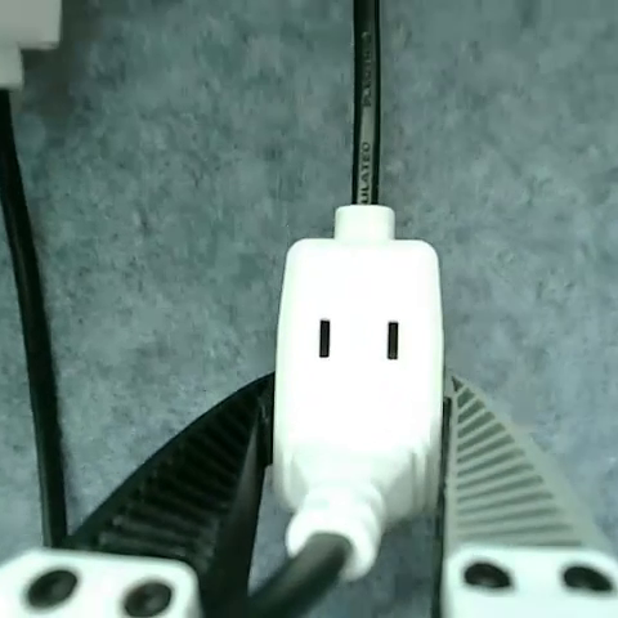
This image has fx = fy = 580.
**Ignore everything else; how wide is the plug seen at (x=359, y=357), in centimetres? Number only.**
3.2

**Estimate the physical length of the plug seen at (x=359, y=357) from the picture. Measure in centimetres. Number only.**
6.7

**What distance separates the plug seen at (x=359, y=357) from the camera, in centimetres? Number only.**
11.1

